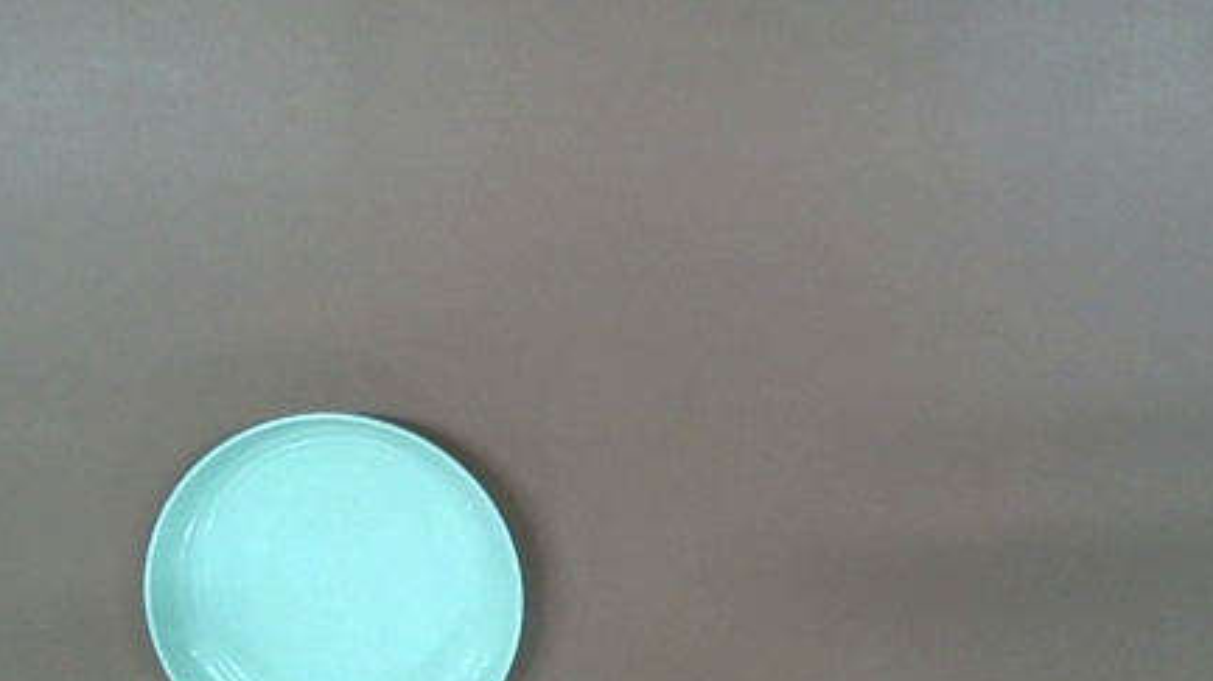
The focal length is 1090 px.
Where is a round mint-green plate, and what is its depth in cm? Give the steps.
Pixel: (331, 578)
Edges: (147, 594), (522, 594)
Apparent span = 522 - 147 = 375 px
Actual span ≈ 19.7 cm
Depth = focal length * actual span / apparent span = 1090 * 19.7 / 375 = 57.3 cm
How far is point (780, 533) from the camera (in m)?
0.592
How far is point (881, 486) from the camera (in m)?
0.589
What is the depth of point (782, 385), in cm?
58.0
